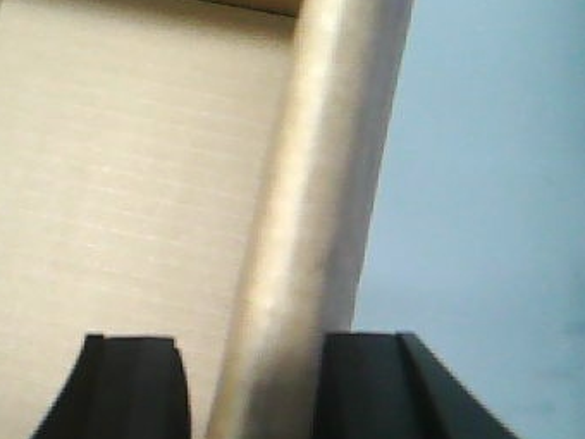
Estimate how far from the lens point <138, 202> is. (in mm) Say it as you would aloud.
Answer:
Three hundred fourteen millimetres
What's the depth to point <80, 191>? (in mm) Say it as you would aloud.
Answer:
Three hundred seventeen millimetres
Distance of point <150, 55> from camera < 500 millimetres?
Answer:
Yep
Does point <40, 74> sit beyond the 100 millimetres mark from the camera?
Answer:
Yep
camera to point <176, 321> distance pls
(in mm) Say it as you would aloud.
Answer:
Three hundred six millimetres
